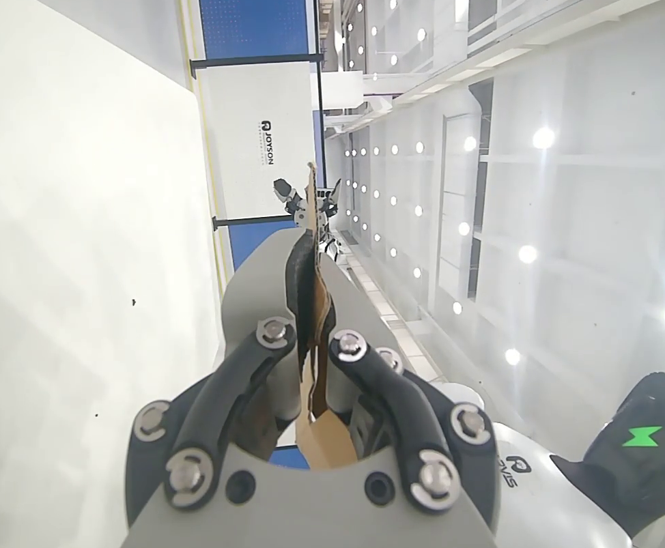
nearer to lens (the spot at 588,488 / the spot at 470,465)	the spot at 470,465
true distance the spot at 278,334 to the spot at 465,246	20.2 ft
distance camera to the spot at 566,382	13.7 ft
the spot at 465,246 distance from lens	18.9 ft
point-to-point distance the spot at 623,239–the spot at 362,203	17.7 ft
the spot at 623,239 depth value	11.5 ft
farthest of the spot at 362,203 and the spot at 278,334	the spot at 362,203
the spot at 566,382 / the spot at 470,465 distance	17.0 ft
